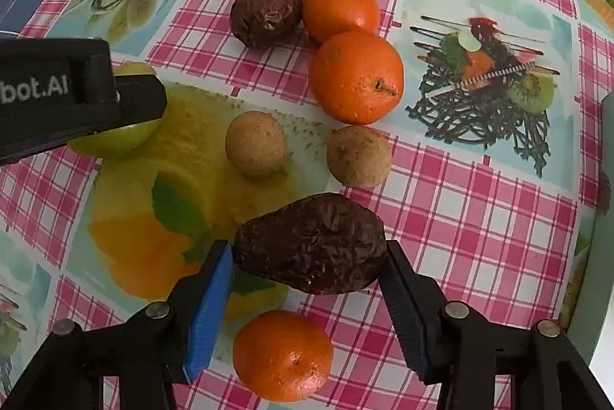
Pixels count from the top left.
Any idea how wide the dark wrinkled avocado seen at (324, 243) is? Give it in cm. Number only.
3

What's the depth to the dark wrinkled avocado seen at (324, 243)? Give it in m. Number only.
0.10

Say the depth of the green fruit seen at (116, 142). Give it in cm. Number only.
13

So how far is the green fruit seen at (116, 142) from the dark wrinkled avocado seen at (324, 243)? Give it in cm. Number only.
10

